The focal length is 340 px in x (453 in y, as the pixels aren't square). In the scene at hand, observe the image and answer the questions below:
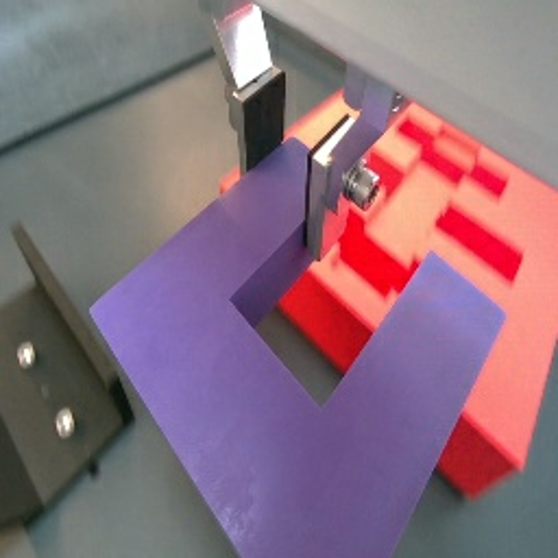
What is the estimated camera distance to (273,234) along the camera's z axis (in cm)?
13.7

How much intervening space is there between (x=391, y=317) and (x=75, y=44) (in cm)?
41.5

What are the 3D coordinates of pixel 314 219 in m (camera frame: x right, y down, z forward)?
(0.016, -0.017, 0.132)

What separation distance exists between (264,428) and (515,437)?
0.16 meters

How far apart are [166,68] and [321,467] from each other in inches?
17.31

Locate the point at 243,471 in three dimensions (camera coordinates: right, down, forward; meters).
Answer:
(-0.008, 0.041, 0.096)

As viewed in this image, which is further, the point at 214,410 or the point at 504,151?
the point at 214,410

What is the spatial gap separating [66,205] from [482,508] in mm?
373

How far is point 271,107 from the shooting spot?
145 mm

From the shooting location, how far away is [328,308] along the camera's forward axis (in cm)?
23.2

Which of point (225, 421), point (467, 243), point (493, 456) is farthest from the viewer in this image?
point (467, 243)

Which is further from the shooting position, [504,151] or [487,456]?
[487,456]

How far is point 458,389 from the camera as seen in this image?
0.11 meters

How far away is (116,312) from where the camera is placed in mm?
118

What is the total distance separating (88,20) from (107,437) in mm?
355

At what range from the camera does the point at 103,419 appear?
0.702 ft

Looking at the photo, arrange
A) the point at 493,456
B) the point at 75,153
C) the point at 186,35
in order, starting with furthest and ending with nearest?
the point at 186,35 → the point at 75,153 → the point at 493,456

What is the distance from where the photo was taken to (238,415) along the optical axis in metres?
0.10

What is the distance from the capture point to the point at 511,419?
7.40 inches

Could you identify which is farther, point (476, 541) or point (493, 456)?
point (476, 541)

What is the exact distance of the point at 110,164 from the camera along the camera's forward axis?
342mm

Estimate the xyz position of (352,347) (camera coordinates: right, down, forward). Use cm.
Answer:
(5.4, 3.5, 23.1)

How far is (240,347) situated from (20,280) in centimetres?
24.2
